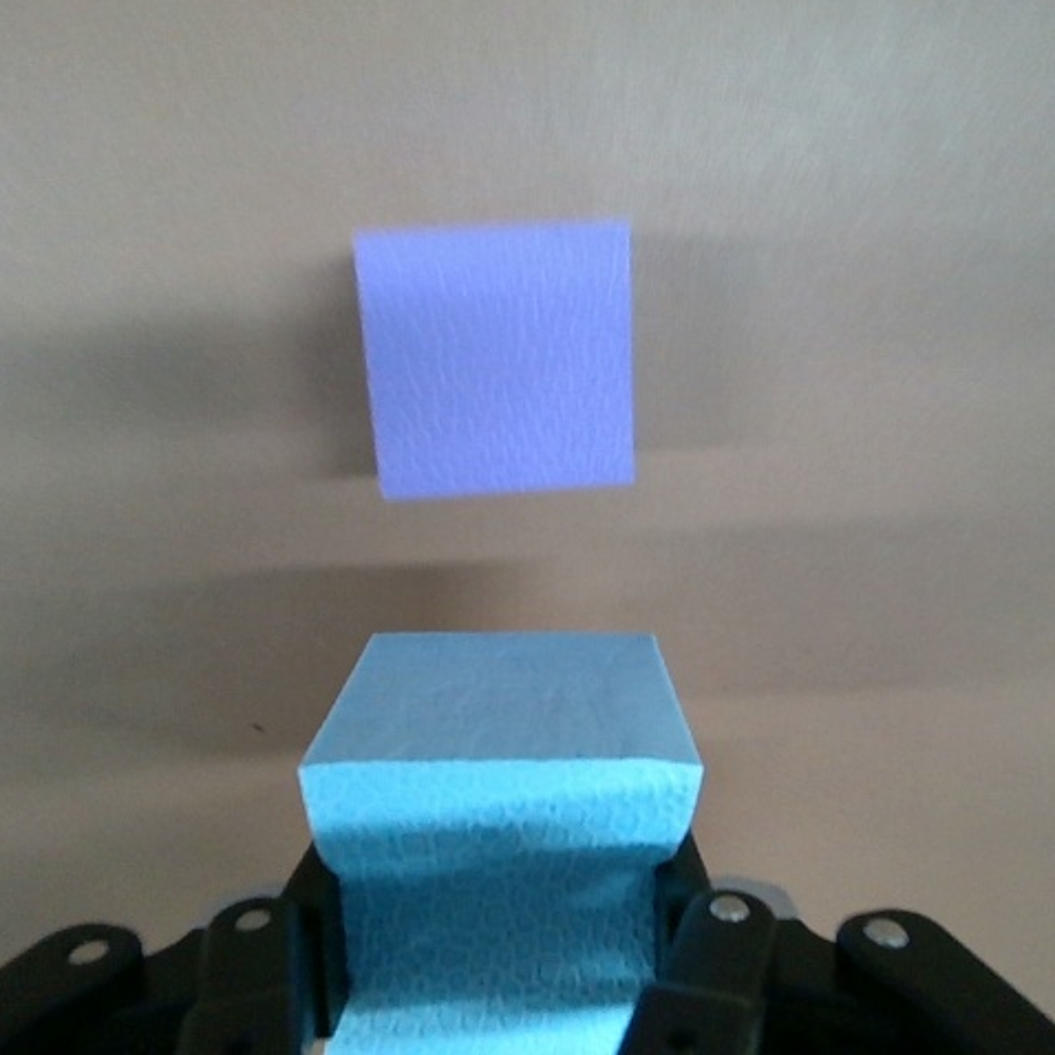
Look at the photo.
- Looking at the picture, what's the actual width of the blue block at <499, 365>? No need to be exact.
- About 6 centimeters.
